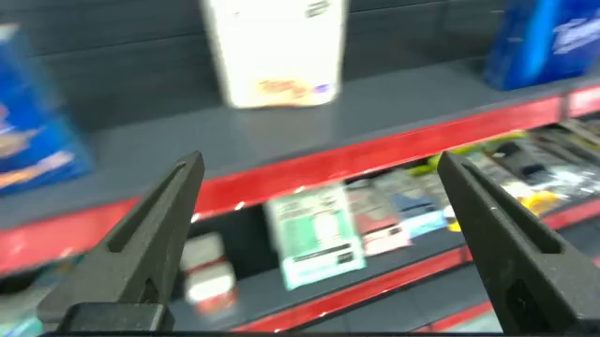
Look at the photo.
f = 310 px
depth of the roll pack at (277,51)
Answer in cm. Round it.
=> 39cm.
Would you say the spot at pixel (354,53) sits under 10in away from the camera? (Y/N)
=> N.
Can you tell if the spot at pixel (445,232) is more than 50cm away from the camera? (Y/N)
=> Y.
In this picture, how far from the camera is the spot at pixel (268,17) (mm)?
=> 367mm.
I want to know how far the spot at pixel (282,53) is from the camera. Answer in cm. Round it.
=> 39cm.
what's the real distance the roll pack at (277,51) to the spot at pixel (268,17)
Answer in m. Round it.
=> 0.04m.
